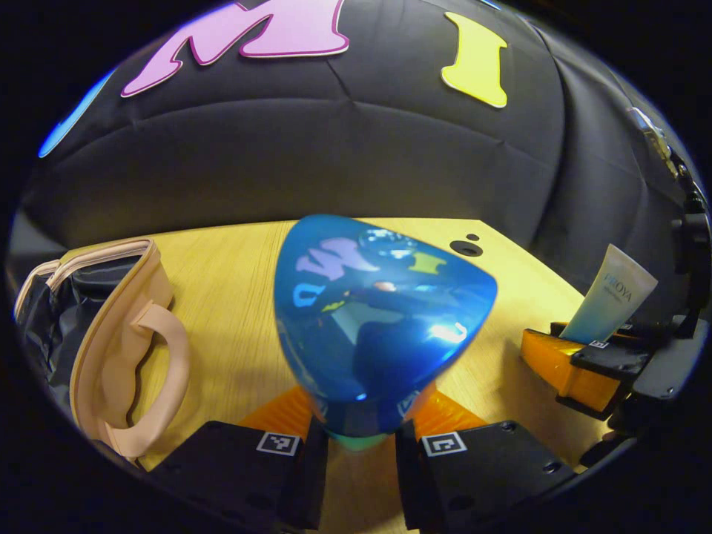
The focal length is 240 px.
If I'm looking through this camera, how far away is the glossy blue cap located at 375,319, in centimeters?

Roughly 6.1 cm.

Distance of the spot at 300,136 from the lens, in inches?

It's about 11.4 in away.

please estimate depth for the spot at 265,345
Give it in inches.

Somewhere near 7.3 in.

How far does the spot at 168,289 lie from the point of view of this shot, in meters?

Depth: 0.195 m.

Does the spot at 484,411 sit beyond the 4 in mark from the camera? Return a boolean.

true

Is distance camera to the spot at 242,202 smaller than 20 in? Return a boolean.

true

